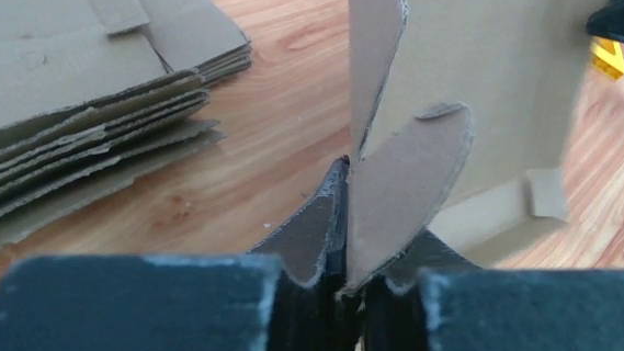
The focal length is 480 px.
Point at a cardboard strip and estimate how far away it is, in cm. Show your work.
Location: (400, 181)
Edges: (348, 236), (471, 114)
Size in the image = sqrt((471 - 348)^2 + (236 - 114)^2) = 173 px
Actual size: about 3.1 cm
Distance = focal length * actual size / size in the image = 480 * 3.1 / 173 = 8.6 cm
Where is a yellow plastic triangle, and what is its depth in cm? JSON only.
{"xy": [613, 63], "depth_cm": 54.6}
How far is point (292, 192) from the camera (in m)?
0.33
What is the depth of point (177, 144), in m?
0.27
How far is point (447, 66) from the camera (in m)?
0.28
